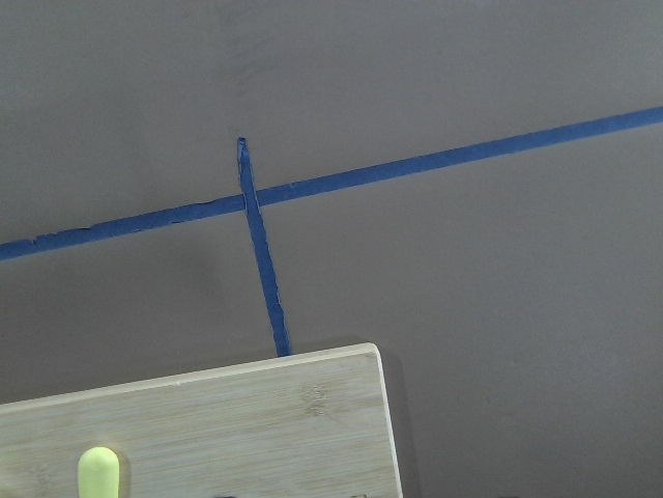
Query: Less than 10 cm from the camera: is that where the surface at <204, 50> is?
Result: no
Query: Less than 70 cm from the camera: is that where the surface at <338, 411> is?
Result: yes
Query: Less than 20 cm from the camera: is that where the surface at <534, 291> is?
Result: no
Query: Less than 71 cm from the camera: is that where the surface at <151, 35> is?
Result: yes
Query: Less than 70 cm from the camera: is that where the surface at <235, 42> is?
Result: yes
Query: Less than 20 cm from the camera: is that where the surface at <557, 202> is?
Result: no
